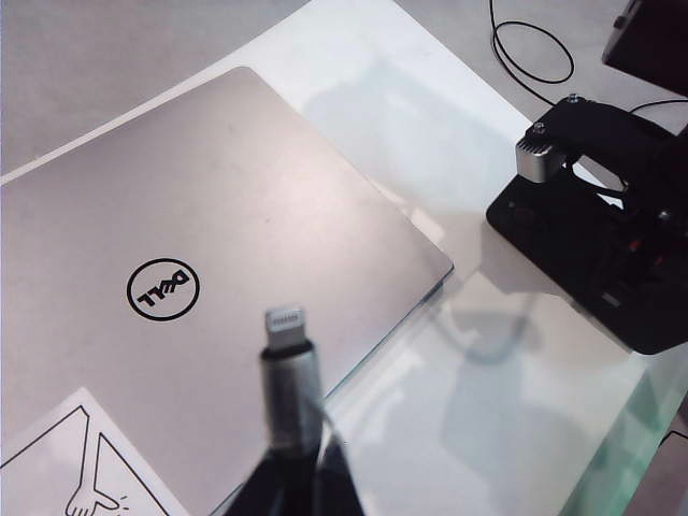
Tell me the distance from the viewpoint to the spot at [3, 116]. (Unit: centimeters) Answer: 106.3 centimeters
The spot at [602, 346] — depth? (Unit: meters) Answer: 0.373 meters
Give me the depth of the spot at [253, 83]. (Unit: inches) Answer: 14.8 inches
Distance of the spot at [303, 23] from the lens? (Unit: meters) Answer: 0.448 meters
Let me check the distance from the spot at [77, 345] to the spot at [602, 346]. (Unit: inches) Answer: 14.0 inches
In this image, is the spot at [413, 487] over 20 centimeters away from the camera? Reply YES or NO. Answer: YES
